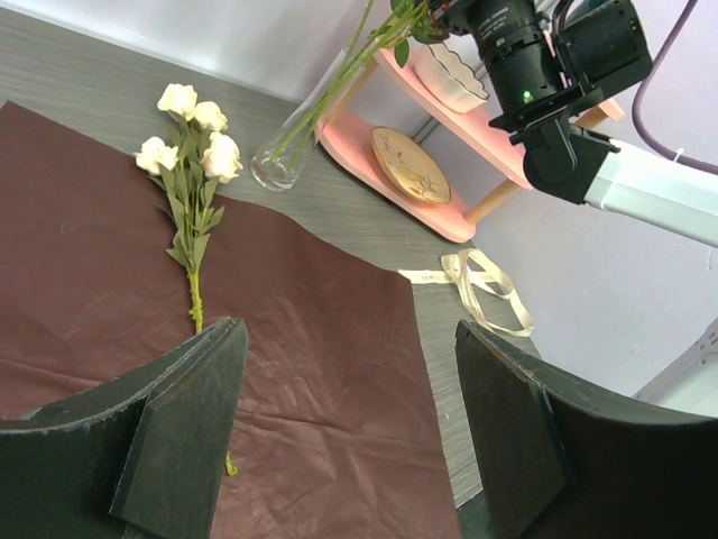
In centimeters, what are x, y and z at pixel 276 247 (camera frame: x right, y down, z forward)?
(-10.7, -3.1, 56.3)

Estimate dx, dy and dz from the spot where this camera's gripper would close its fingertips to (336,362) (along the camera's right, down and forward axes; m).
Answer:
(-0.025, 0.088, 0.372)

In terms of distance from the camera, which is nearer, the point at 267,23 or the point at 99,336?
the point at 99,336

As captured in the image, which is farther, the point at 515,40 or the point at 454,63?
the point at 454,63

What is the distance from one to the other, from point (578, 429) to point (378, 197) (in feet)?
2.493

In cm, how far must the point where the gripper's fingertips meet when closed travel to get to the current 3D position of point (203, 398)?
5.6

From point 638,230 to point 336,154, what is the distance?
0.551m

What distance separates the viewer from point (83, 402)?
76 millimetres

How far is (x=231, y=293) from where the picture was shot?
1.587 feet

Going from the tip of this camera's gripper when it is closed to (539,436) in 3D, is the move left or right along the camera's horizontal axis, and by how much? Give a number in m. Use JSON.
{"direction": "right", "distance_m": 0.037}

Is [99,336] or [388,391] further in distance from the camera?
[388,391]

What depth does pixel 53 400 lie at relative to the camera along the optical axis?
32.6 centimetres

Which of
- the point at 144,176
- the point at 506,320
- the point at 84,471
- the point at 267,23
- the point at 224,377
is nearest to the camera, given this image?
the point at 84,471

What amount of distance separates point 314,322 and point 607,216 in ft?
1.973

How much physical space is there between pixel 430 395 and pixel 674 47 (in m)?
0.702

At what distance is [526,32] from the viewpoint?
0.382 meters

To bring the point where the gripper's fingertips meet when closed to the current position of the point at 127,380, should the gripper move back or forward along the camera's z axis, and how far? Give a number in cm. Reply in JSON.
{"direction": "back", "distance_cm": 5.9}

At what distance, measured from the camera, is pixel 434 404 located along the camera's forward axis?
584mm

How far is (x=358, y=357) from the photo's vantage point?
21.57 inches

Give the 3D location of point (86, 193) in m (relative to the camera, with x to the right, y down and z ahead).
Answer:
(-0.278, -0.080, 0.444)

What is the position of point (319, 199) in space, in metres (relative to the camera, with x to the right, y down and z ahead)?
(-0.064, -0.114, 0.689)

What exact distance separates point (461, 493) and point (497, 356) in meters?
0.492

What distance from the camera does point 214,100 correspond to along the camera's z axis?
67.2 centimetres

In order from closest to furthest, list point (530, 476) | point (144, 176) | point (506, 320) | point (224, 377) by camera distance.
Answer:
1. point (530, 476)
2. point (224, 377)
3. point (144, 176)
4. point (506, 320)

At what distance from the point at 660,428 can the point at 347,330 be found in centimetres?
51.9

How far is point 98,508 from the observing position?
0.213ft

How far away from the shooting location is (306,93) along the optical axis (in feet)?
2.832
